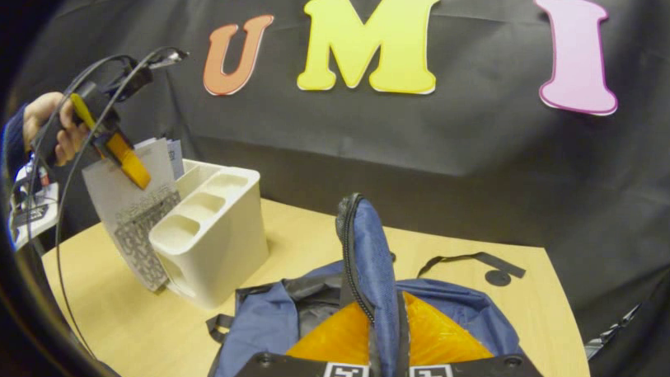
Pixel (x=480, y=69) further away than pixel (x=221, y=153)?
no
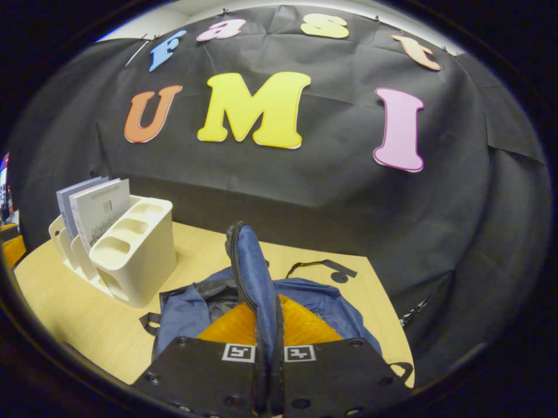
Pixel (x=357, y=224) further away than pixel (x=262, y=293)?
yes
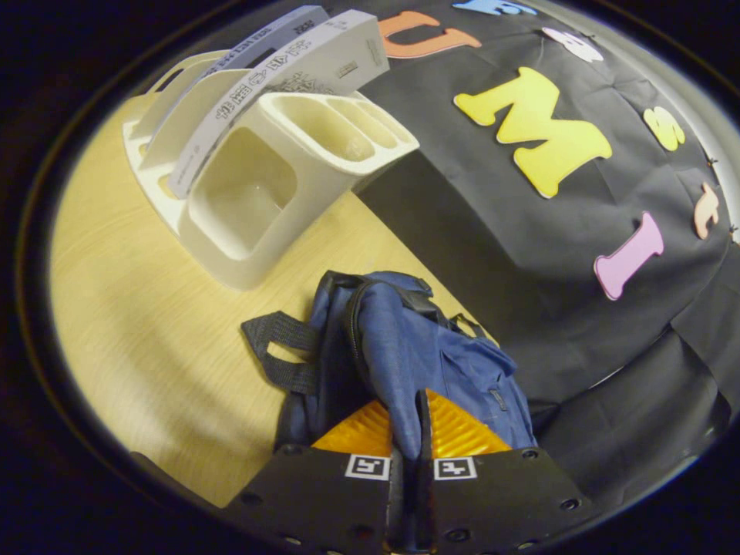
Pixel (x=553, y=249) further away than pixel (x=553, y=348)?
no
